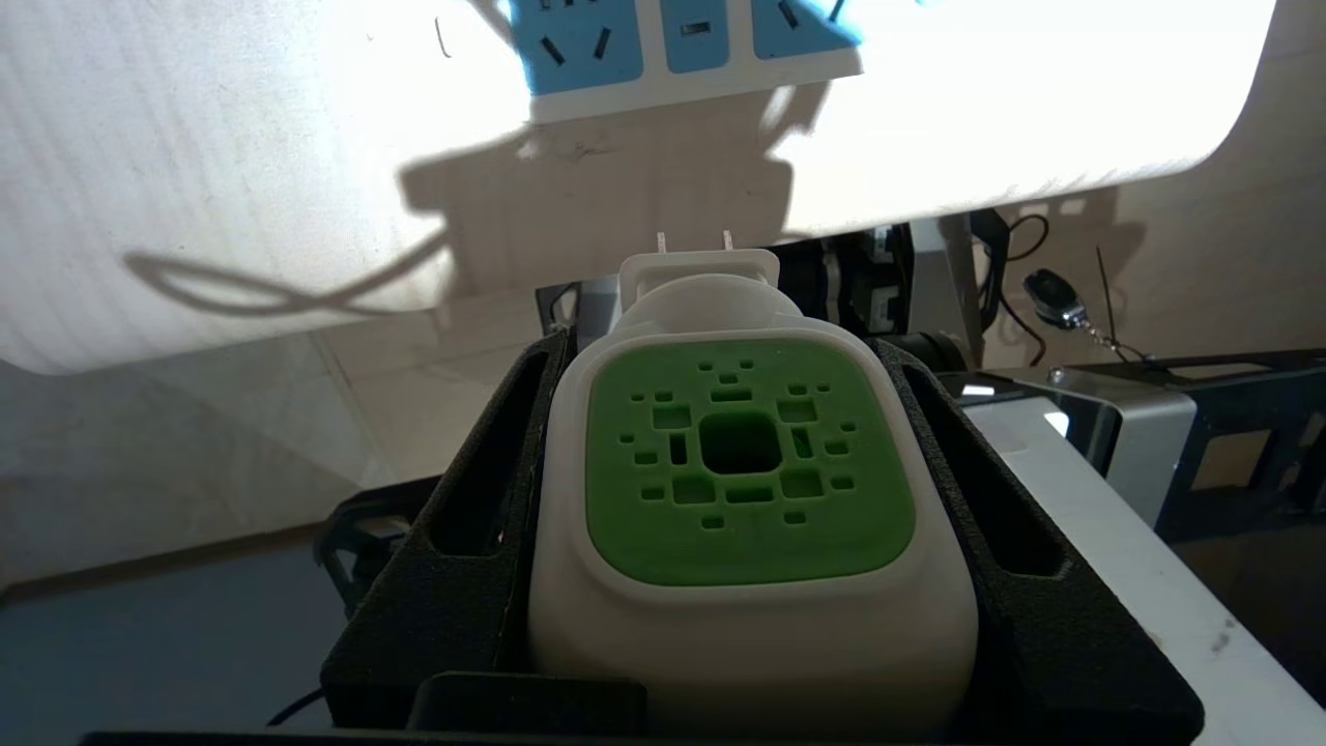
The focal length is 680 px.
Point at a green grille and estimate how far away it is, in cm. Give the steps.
Pixel: (748, 490)
Opposite edges: (586, 470), (898, 454)
Apparent span = √((898 - 586)² + (470 - 454)²) = 312 px
Real span ≈ 3.6 cm
Depth = focal length × real span / apparent span = 680 × 3.6 / 312 = 7.8 cm
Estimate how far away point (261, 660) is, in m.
1.09
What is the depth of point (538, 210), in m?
0.24
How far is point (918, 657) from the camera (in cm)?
6.6
